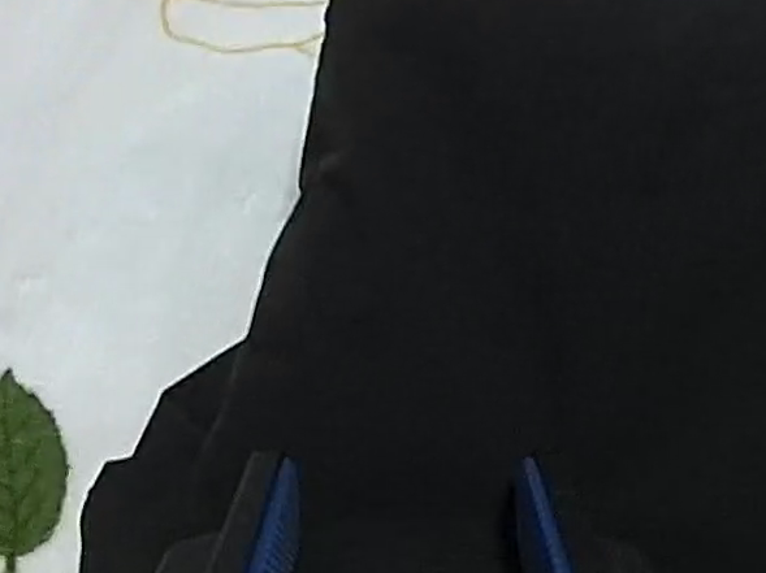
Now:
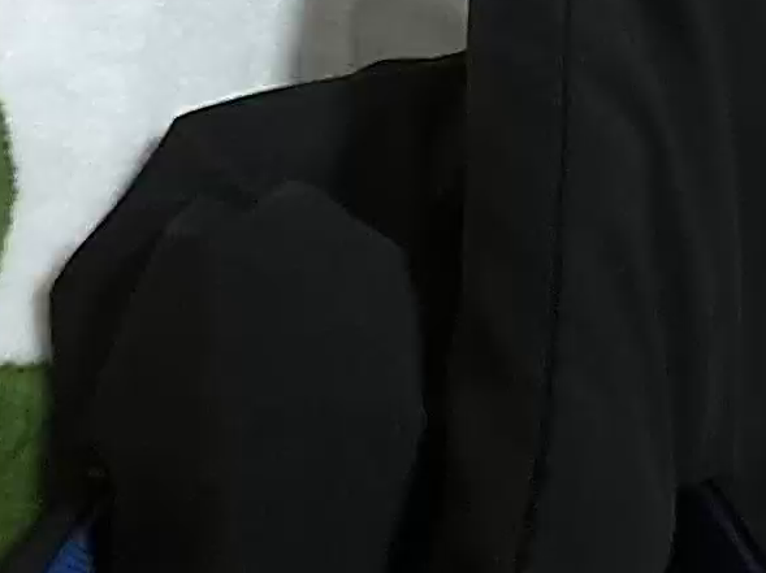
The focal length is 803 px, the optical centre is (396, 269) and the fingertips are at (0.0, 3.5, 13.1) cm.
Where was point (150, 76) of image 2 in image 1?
[165, 356]
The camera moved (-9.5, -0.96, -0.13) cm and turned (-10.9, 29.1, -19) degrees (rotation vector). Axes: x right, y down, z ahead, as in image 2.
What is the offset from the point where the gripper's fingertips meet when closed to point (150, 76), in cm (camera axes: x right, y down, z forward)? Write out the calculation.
Same point in image 1: (165, 356)
Lens distortion: large, but it has little effect on this depth
Corrected for the turn = (165, 356) rotated by (10.9, -29.1, 19) degrees = (-403, 9)
Shift in x = -403 − 150 = -553 px
Pixels from centre = -403 − 396 = -799 px
Depth = (focal length × move right − pixels from centre × move ahead) / shift = (803 × (-9.5) − (-799) × (-0.13)) / (-553) = (-7628.5 − 103.87) / (-553) = -7732.37 / (-553) = 14.0 cm
Right of the camera ≈ -4.5 cm
Down from the camera ≈ -3.6 cm
Offset = (right, down, depth) − fingertips = (-4.5, -3.6, 14.0) − (0.0, 3.5, 13.1) = (-4.5, -7.1, 0.9) cm
Would closing now pinch that exact spot? no
